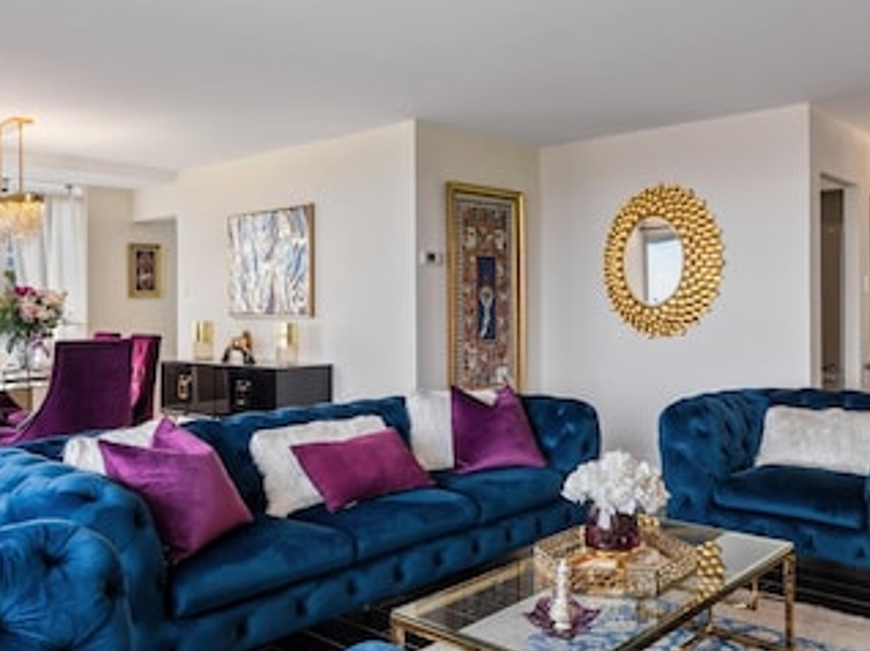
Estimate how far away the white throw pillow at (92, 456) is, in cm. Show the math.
Edges: (62, 460), (153, 440)
Physical span: about 31.1 cm
Apparent span = sqrt((153 - 62)^2 + (460 - 440)^2) = 93 px
Focal length: about 830 px
Depth = focal length * physical span / apparent span = 830 * 31.1 / 93 = 277.6 cm
